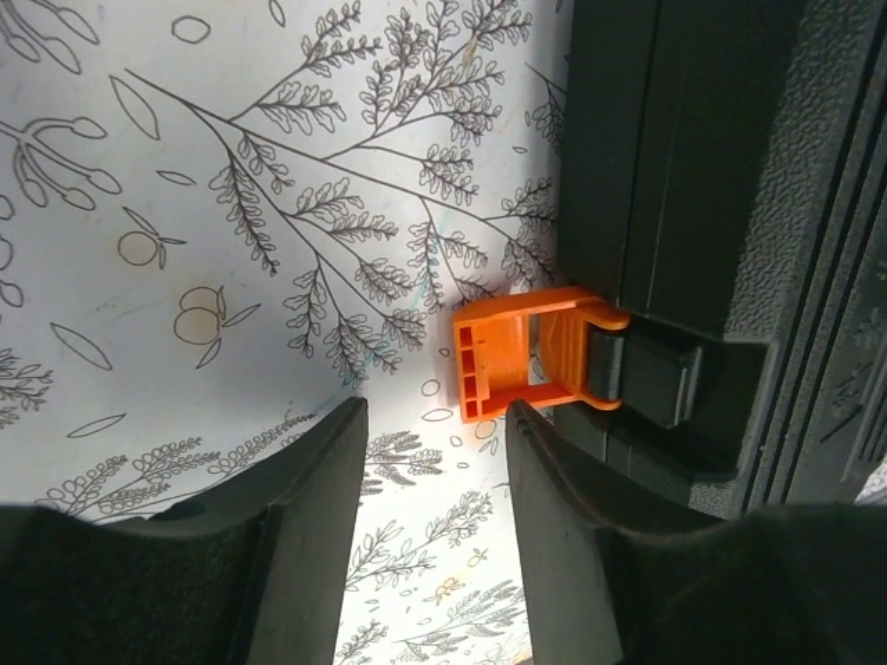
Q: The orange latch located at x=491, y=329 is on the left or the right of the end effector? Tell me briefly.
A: Right, no doubt.
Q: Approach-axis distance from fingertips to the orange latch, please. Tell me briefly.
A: 0.023 m or so.
